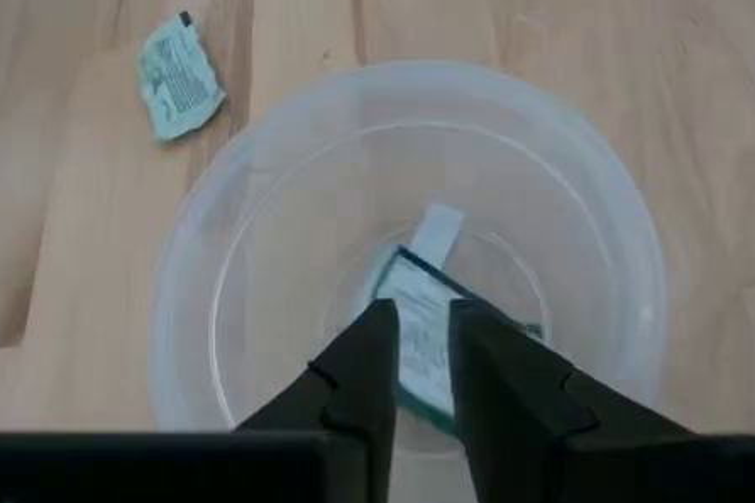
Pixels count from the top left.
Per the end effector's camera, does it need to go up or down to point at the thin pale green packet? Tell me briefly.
Camera frame says up.
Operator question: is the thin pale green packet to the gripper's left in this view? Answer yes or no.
Yes.
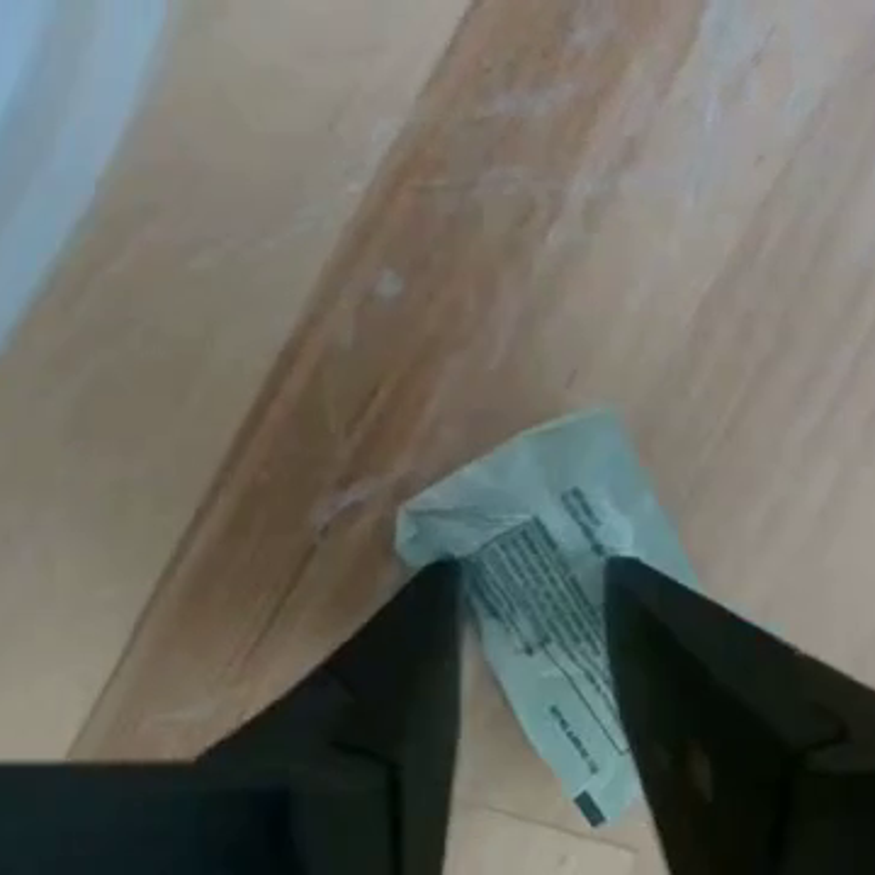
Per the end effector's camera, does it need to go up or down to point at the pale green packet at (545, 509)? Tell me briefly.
Camera frame says up.
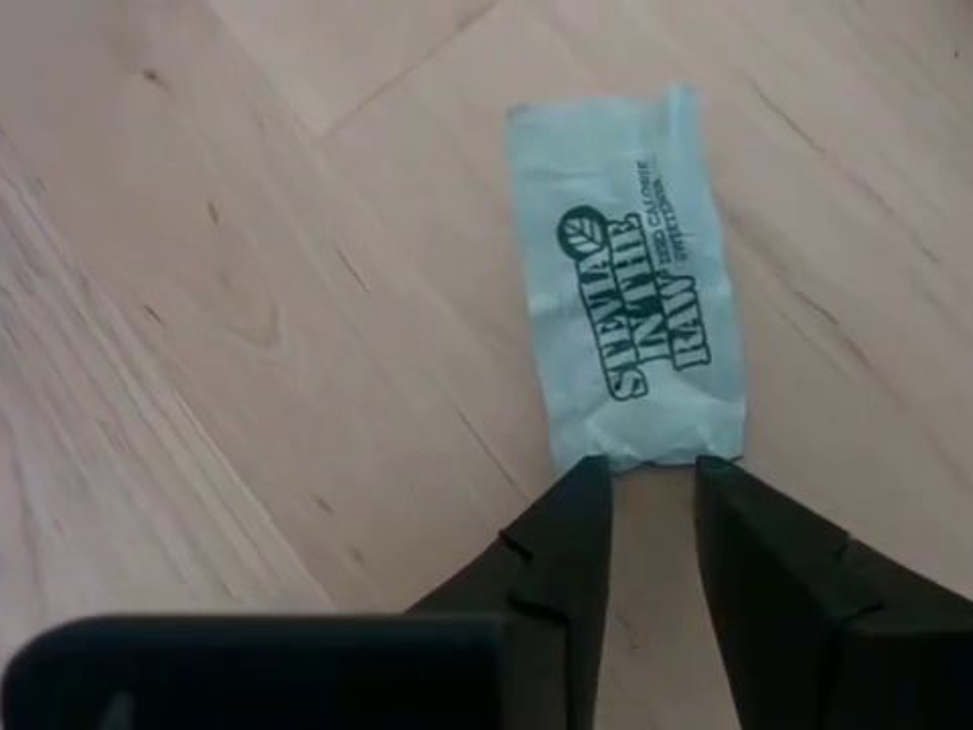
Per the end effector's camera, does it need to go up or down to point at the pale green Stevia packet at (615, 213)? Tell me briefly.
Camera frame says up.
